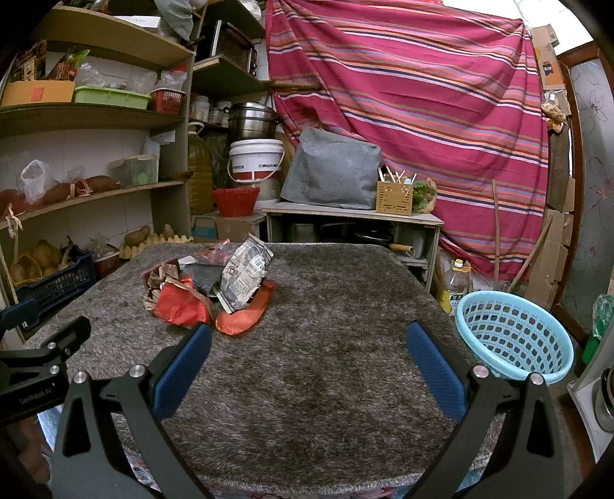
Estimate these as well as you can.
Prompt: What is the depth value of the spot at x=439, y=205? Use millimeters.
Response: 1180 mm

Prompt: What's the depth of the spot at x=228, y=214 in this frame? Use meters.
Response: 1.005 m

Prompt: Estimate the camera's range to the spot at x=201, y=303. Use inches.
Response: 11.5 in

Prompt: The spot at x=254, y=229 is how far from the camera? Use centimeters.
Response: 90.9 cm

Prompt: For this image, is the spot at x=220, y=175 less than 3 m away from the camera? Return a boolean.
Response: true

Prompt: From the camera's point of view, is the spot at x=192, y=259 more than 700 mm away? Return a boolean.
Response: false

